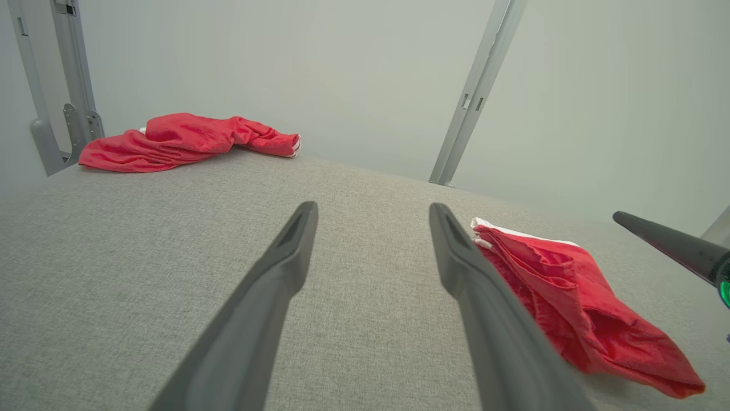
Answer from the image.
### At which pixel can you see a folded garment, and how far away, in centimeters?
[570, 302], 20.9 centimetres

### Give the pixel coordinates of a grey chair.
I can't spot any grey chair.

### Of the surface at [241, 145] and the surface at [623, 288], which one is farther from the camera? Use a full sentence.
Out of the surface at [623, 288] and the surface at [241, 145], the one further from the camera is the surface at [241, 145].

